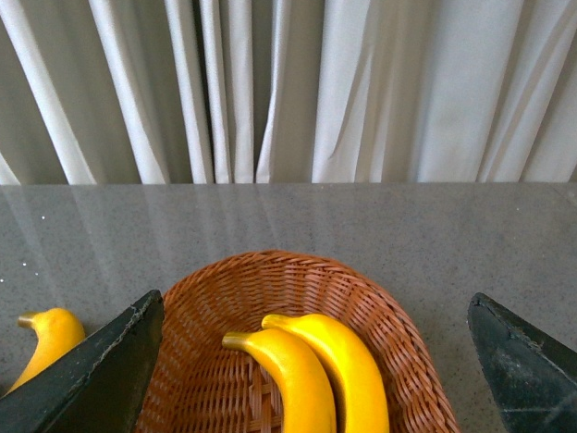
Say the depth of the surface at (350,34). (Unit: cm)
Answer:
48.1 cm.
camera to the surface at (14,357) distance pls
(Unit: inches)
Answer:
13.9 in.
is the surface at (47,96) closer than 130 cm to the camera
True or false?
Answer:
True.
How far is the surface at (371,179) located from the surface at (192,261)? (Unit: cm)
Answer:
33.7 cm.
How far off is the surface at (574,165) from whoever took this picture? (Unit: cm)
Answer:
60.7 cm.
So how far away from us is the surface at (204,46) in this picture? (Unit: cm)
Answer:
52.3 cm.
